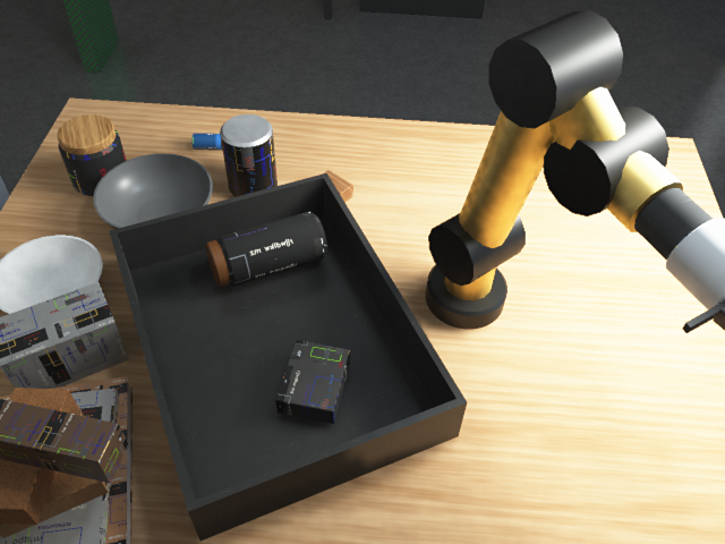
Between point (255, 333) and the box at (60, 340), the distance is 23 cm.
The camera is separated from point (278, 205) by 97 cm.
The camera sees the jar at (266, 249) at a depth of 89 cm.
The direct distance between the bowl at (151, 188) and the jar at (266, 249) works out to 26 cm.
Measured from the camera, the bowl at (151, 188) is 104 cm away.
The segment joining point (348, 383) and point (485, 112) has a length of 217 cm.
